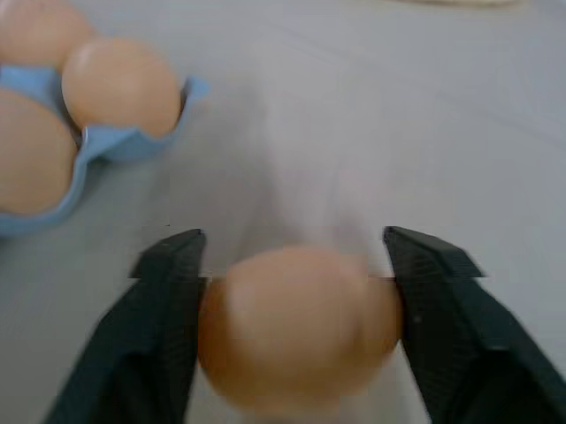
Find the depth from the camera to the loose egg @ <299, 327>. 7.3 cm.
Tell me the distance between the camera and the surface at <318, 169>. 16.2 cm.
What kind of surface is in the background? A plain, light grey surface
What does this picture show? A gripper with two dark fingers holds a brown egg above a pale surface, with more eggs in a blue carton nearby.
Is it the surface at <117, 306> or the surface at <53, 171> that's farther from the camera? The surface at <53, 171>.
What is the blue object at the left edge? It is part of an egg carton.
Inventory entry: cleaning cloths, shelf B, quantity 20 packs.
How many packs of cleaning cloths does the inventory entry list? The entry lists 20 packs of cleaning cloths.
